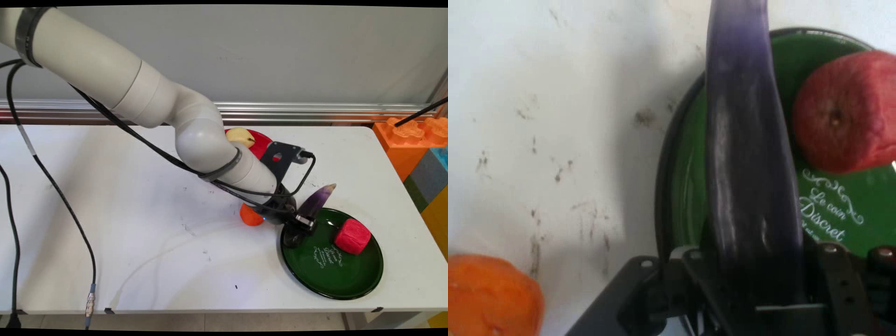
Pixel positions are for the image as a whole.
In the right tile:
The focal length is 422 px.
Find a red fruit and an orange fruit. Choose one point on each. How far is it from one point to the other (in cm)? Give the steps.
Red fruit: pixel (843, 111), depth ≈ 20.7 cm
Orange fruit: pixel (490, 297), depth ≈ 15.7 cm
Offset in the image plane ≈ 16.8 cm
Depth offset = 20.7 − 15.7 = 5.0 cm
Straight-line distance = √(offset in the image plane² + depth offset²) = √(16.8² + 5.0²) = 17.5 cm
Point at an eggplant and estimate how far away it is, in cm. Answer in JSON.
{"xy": [748, 175], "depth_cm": 15.7}
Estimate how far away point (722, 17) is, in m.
0.17
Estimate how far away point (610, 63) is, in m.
0.24
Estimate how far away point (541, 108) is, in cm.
21.7
